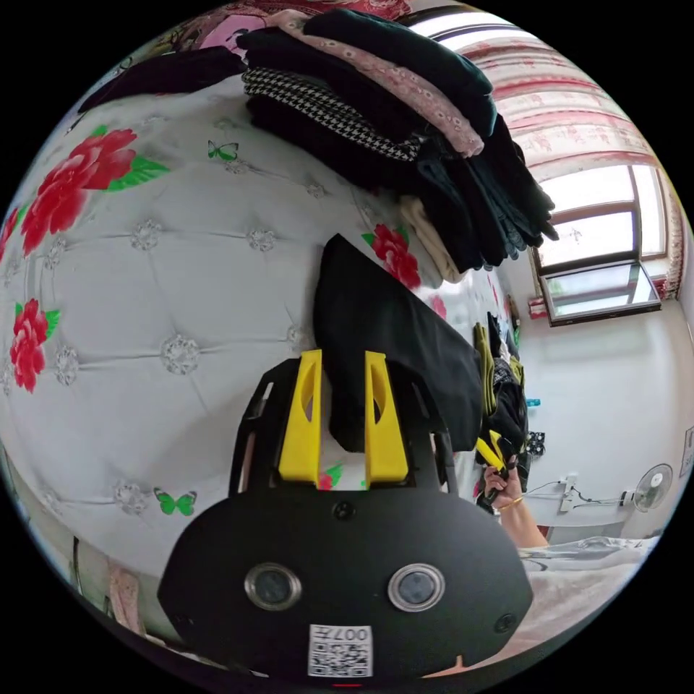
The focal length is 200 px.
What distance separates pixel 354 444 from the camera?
270mm

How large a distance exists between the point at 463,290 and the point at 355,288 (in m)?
0.67

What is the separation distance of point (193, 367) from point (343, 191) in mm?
425

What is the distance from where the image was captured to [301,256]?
0.28 meters

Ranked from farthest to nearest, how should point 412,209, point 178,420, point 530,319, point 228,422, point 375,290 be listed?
1. point 530,319
2. point 412,209
3. point 375,290
4. point 228,422
5. point 178,420

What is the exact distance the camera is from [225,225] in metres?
0.20

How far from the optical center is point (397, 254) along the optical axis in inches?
17.57

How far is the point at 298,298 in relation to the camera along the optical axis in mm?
267

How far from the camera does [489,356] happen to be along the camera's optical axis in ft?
2.37

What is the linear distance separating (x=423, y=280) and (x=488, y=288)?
108.5cm

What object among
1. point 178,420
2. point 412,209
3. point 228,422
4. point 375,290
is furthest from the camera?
point 412,209

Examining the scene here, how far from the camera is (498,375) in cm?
87.9

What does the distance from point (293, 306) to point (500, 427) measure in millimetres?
939

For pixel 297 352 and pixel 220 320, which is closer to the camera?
pixel 220 320

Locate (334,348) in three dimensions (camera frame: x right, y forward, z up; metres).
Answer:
(-0.020, 0.265, 0.005)

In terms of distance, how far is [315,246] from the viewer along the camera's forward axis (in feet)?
0.97

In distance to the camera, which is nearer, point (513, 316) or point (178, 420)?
point (178, 420)

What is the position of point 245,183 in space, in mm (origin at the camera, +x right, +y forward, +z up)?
(-157, 219, 254)

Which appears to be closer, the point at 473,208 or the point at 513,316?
the point at 473,208

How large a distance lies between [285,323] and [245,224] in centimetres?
15.0

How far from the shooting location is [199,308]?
18.3 centimetres

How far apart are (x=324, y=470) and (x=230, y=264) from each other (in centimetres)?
29.8

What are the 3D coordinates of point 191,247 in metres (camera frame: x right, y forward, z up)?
(-0.185, 0.176, 0.123)
